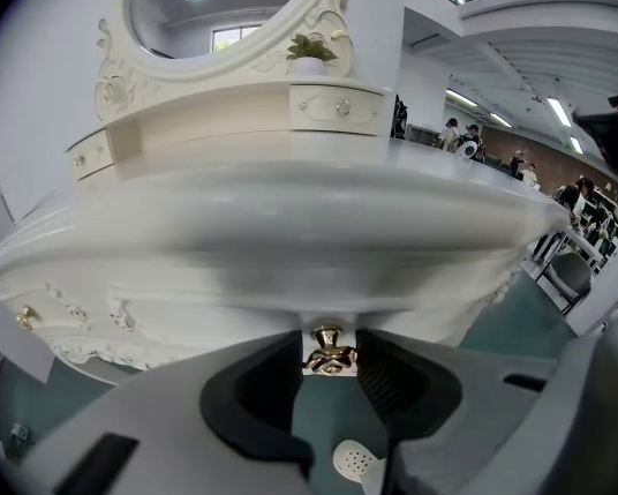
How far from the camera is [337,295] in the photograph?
0.079 metres

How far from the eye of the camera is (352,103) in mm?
239

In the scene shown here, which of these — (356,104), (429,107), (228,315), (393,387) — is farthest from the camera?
(429,107)

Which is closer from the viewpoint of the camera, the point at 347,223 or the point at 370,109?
the point at 347,223

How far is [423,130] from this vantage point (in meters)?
2.587

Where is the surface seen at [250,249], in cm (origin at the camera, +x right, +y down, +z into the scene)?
(-2.3, 0.1, 6.8)

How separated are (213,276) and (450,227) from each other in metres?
0.107

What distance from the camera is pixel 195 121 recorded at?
0.299 m

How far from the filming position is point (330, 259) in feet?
0.227

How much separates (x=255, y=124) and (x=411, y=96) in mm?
3769

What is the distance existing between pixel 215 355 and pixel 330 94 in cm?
34.6

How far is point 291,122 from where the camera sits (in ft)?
0.870

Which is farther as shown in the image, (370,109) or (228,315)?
(370,109)

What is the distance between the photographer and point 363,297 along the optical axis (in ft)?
0.259

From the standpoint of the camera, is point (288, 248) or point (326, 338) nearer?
point (288, 248)

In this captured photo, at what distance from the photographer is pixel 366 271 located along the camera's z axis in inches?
2.83

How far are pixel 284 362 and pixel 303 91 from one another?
0.344 m

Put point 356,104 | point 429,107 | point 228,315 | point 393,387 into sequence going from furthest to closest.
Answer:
point 429,107 → point 356,104 → point 228,315 → point 393,387

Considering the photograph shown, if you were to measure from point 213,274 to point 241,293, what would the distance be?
1.6 centimetres

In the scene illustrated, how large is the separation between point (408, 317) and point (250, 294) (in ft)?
0.290

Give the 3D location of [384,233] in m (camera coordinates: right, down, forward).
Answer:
(0.029, -0.005, 0.062)

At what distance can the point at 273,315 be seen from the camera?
0.088 meters

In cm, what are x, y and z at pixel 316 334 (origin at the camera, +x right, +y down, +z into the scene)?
(0.3, 5.0, 9.3)
